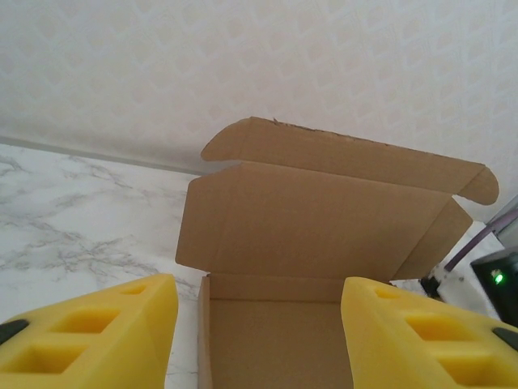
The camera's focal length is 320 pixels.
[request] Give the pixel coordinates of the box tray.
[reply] column 271, row 341
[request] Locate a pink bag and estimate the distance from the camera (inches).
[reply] The camera can't see the pink bag from here.
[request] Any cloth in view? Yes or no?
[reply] no
